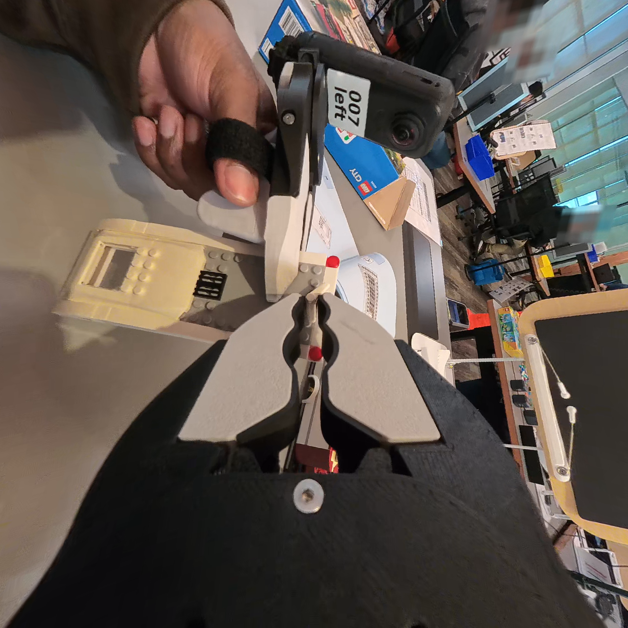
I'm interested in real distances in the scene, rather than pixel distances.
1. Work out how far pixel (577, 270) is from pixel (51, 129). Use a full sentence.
The distance separating pixel (577, 270) and pixel (51, 129) is roughly 661.1 centimeters.
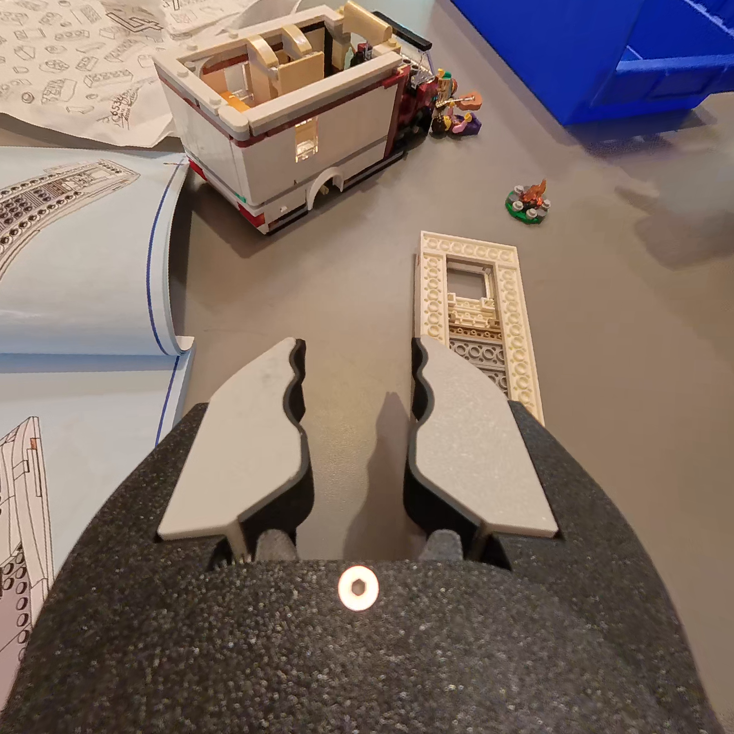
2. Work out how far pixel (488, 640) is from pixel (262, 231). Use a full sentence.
The distance separating pixel (488, 640) and pixel (262, 231) is roughly 20.8 centimeters.
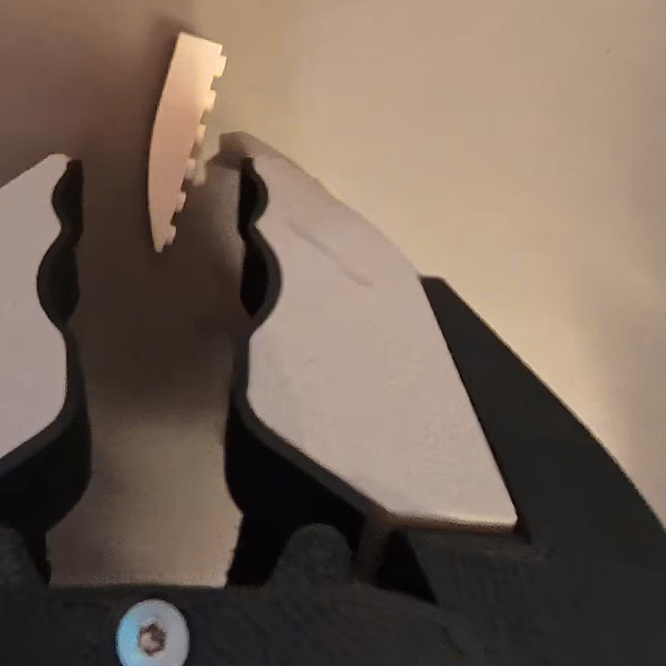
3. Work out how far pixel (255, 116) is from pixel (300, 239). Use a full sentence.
The distance separating pixel (255, 116) and pixel (300, 239) is roughly 5.3 centimeters.
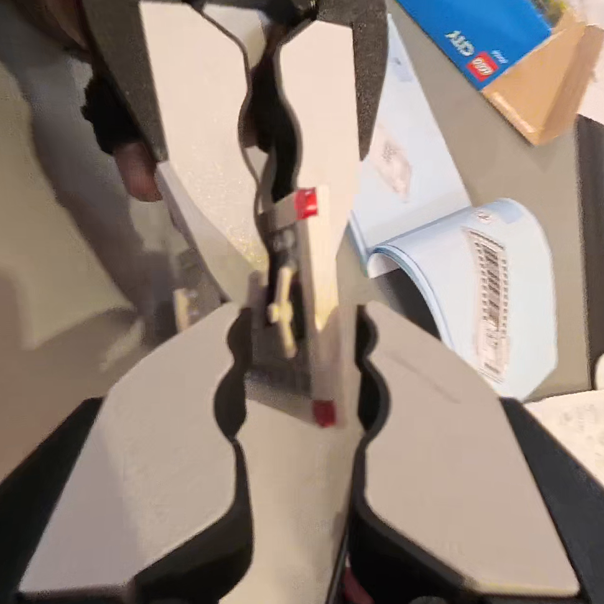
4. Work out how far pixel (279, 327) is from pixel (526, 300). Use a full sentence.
The distance separating pixel (279, 327) and pixel (526, 300) is roughly 28.6 centimeters.
